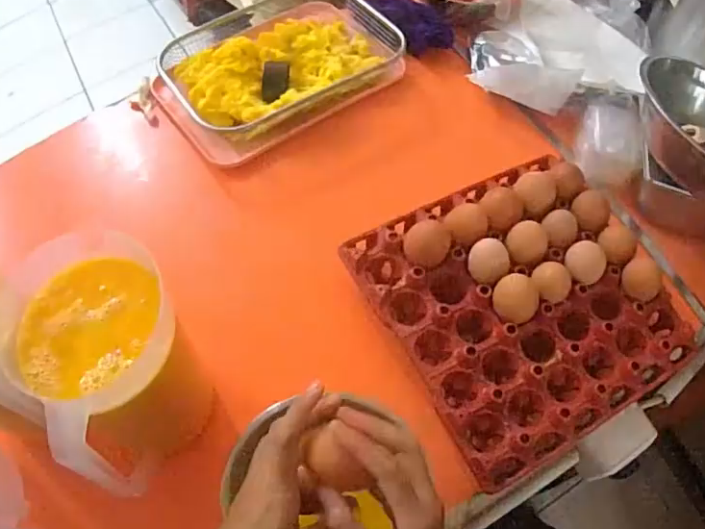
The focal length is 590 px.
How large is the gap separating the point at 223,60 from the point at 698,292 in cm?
68.8

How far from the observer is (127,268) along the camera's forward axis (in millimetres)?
419

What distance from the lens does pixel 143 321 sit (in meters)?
0.397

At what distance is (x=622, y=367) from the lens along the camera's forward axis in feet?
1.792

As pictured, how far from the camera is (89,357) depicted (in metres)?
0.385

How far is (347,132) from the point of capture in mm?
722

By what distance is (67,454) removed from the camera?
328 millimetres

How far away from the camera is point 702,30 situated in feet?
2.206

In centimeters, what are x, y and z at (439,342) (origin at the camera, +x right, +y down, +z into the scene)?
(8.3, 7.4, 55.6)

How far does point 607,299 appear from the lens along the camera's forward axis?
0.574 metres

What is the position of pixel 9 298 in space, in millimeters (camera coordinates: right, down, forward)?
(-265, 19, 402)

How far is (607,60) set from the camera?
0.741 m

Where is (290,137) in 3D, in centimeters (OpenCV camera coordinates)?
(-7.5, -15.8, 71.7)
